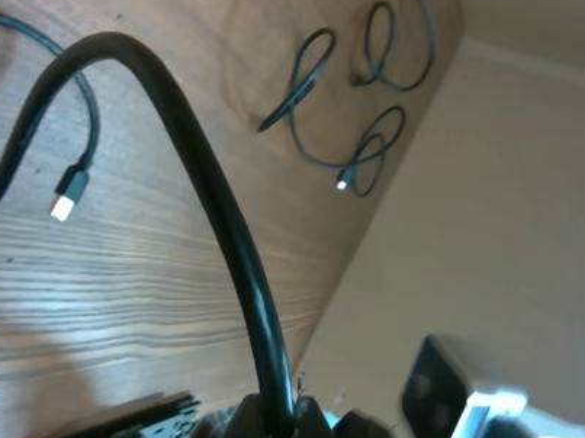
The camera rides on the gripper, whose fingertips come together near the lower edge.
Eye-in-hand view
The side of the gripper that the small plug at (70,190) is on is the left.
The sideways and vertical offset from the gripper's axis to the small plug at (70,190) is 0.143m left and 0.029m down.
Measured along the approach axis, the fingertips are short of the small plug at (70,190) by 0.230m.
